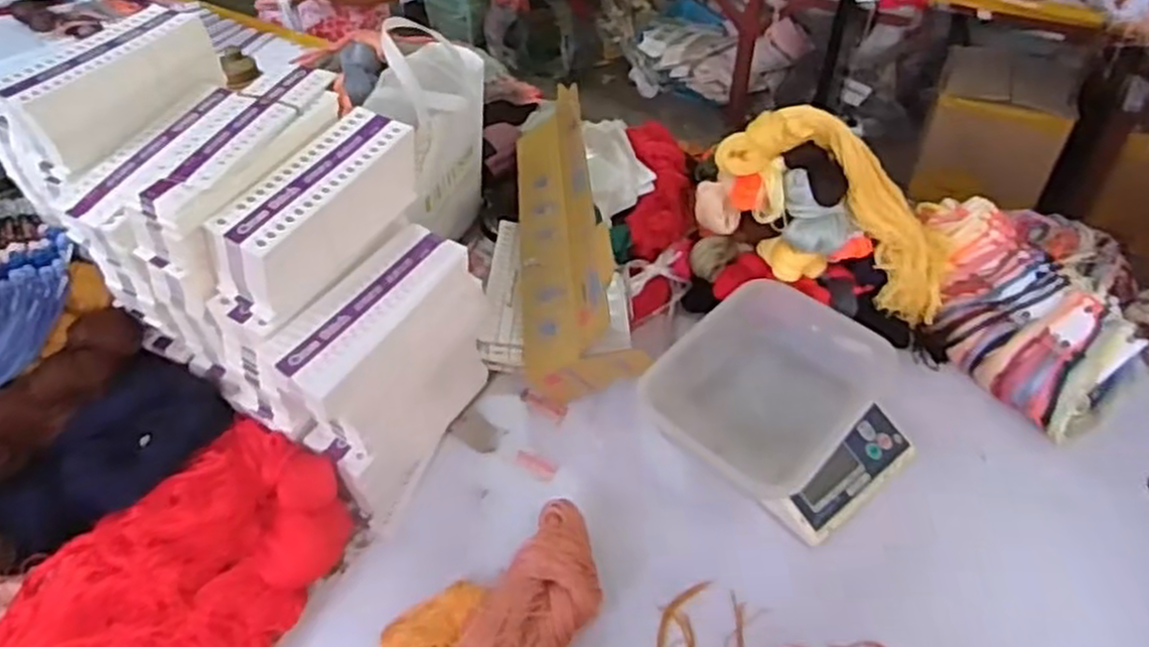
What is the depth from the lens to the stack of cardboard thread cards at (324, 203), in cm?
87.4
